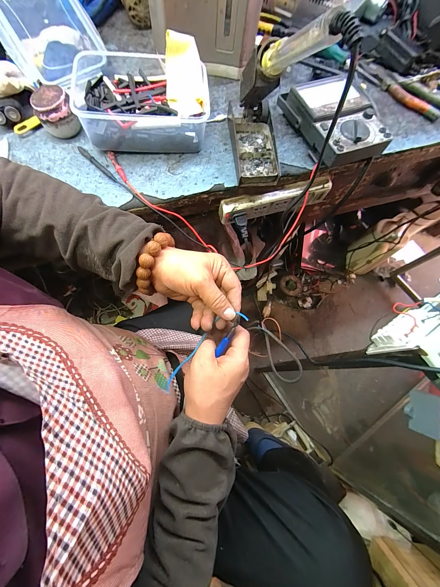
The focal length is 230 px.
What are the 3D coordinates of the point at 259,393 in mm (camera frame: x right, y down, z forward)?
(172, 451, 1055)

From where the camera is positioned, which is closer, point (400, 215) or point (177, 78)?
point (177, 78)

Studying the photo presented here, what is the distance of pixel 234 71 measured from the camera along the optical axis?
18.23 inches

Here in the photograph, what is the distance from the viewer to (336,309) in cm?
122.0

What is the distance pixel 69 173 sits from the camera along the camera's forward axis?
0.37 meters

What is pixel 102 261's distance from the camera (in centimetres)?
29.2

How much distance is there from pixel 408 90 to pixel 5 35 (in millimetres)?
769

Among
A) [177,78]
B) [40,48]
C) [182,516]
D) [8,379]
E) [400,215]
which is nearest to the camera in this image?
[8,379]

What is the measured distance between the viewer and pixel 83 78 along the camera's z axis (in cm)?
40.9

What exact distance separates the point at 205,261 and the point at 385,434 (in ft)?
4.16

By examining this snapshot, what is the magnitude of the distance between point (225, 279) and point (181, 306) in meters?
0.32

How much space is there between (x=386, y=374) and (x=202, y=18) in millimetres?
1358

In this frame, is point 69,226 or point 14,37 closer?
point 69,226

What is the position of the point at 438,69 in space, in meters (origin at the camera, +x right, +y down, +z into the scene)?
(0.425, -0.438, 0.488)

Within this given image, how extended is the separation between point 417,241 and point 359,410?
1.09 metres

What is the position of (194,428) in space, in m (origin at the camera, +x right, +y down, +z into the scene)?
(-0.031, 0.158, 0.268)

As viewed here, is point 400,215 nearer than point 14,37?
No

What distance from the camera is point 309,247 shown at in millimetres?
1474

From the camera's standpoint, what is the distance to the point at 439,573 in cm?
72.4

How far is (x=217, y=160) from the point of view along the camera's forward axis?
16.08 inches

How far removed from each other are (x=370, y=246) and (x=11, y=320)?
1353 mm

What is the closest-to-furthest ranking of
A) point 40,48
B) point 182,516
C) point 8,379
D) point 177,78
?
point 8,379
point 182,516
point 177,78
point 40,48

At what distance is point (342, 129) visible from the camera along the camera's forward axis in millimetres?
402
